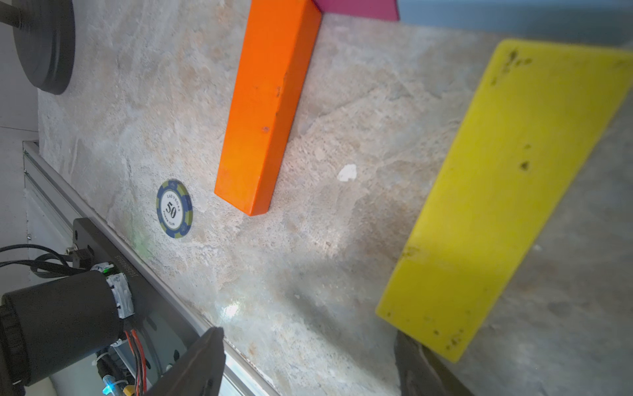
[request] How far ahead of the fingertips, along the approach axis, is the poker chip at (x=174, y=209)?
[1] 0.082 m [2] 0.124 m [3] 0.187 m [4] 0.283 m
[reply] [1]
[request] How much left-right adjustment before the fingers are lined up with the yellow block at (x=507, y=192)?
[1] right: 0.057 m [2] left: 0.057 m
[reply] [1]
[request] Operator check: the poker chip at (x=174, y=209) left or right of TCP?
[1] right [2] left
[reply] [2]
